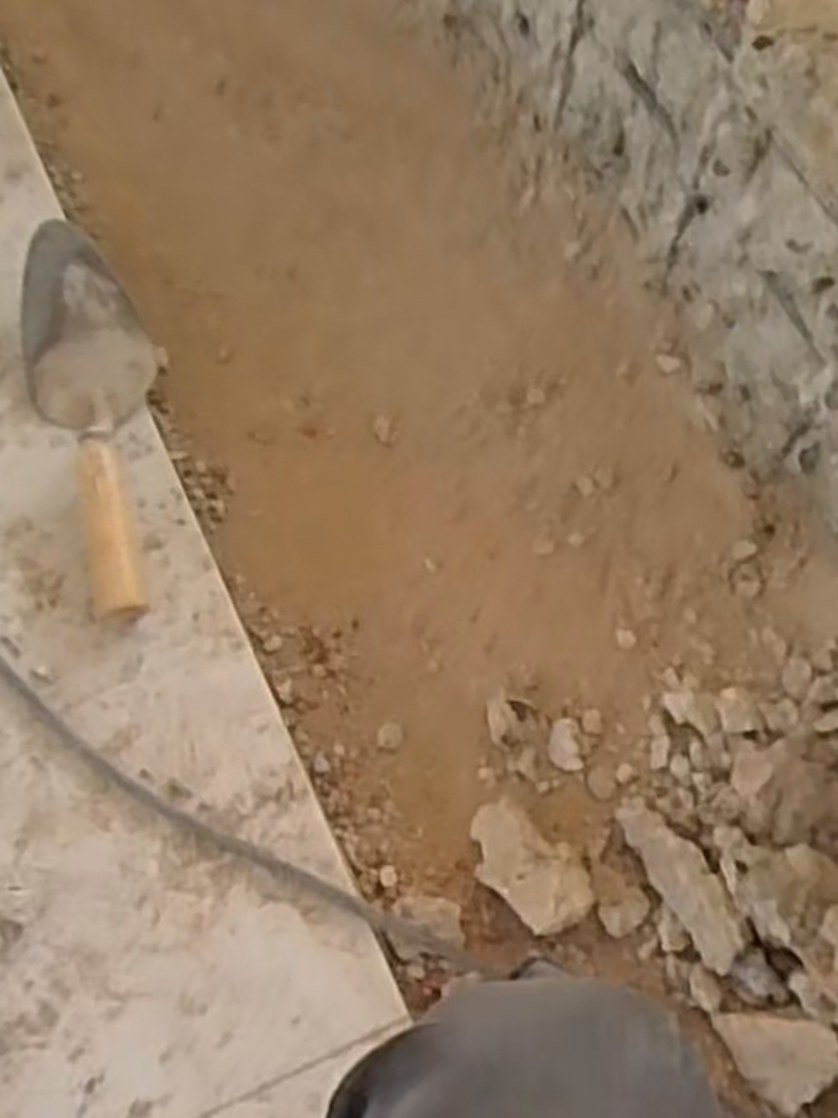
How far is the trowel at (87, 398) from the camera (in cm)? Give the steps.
Opposite edges: (95, 245), (95, 615)
True size ~ 25.4 cm
Size in pixels = 615 - 245 = 370 px
Focal length ~ 1140 px
Distance = focal length * true size / size in pixels = 1140 * 25.4 / 370 = 78.3 cm
